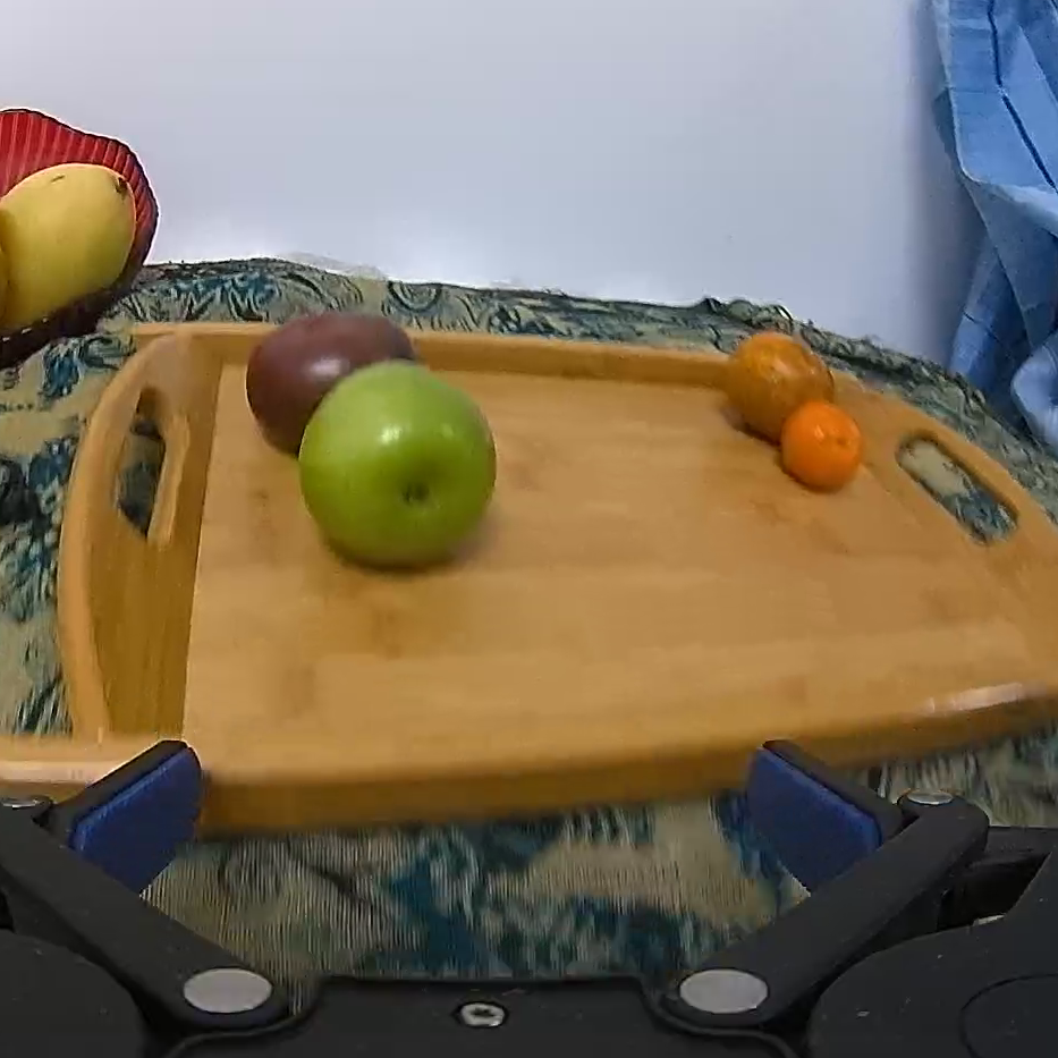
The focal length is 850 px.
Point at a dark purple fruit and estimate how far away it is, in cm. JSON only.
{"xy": [304, 369], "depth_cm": 28.6}
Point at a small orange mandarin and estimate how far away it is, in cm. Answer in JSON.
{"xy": [820, 442], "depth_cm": 33.2}
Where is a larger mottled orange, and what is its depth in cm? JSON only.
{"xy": [780, 383], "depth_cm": 35.3}
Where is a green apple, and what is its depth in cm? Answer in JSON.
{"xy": [397, 465], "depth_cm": 23.0}
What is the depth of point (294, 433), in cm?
29.2
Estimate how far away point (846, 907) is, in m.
0.07
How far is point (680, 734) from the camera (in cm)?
19.0
